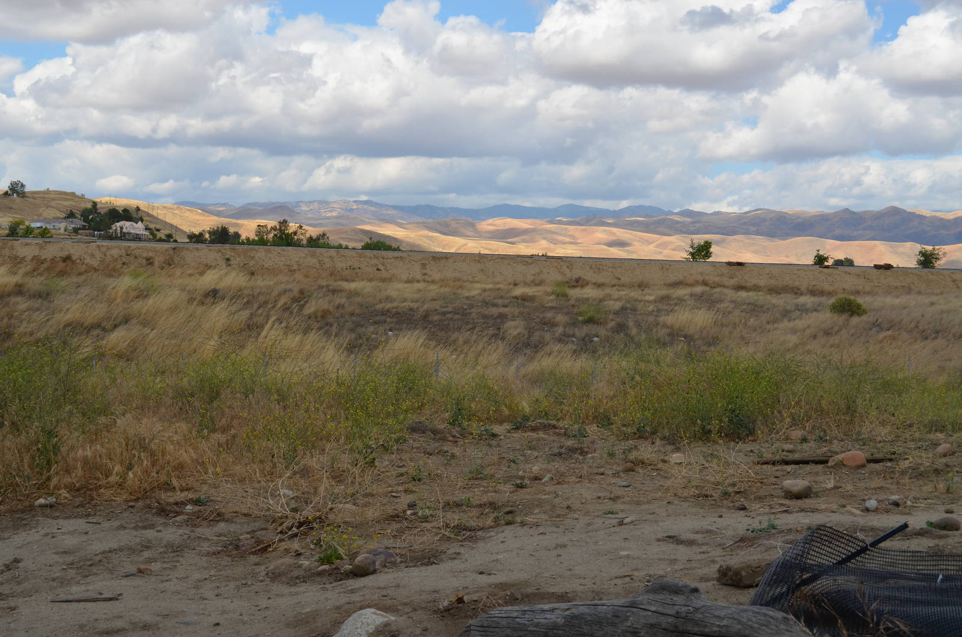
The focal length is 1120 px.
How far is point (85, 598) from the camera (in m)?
5.072
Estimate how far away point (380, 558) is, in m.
5.780
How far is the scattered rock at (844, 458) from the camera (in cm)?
893.0
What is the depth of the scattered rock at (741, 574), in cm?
558.0
